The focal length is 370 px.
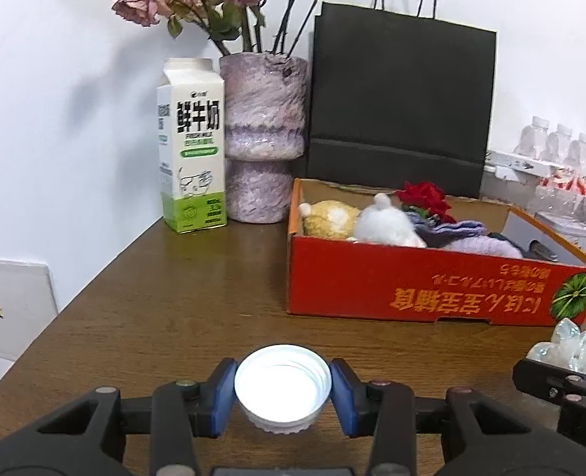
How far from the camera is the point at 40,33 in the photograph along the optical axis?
20.79 inches

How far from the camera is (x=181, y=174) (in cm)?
45.3

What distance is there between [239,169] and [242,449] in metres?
0.401

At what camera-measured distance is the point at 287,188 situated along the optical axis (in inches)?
20.83

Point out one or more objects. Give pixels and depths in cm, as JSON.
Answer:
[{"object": "black paper bag", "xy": [399, 101], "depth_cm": 46.6}, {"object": "wooden table", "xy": [168, 307], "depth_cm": 30.7}, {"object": "yellow plush toy", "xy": [330, 220], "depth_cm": 35.0}, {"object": "white bottle cap", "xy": [281, 392], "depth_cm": 13.0}, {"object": "milk carton", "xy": [192, 145], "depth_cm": 44.9}, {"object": "purple vase", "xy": [262, 136], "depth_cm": 47.5}]

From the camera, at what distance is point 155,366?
233 millimetres

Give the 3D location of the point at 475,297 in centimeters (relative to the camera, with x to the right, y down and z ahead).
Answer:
(16.2, 4.9, 29.3)

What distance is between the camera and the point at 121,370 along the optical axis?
0.225 metres

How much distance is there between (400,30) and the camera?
0.434 meters

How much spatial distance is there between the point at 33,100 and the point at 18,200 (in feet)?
0.751

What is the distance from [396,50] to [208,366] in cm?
45.0

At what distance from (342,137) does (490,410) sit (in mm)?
448

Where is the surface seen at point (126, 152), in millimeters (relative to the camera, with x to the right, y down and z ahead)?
(-302, -164, 615)

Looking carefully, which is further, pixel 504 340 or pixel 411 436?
pixel 504 340

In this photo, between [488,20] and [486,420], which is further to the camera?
[488,20]

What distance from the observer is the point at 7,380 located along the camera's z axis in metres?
0.191

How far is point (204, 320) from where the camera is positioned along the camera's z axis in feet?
0.960
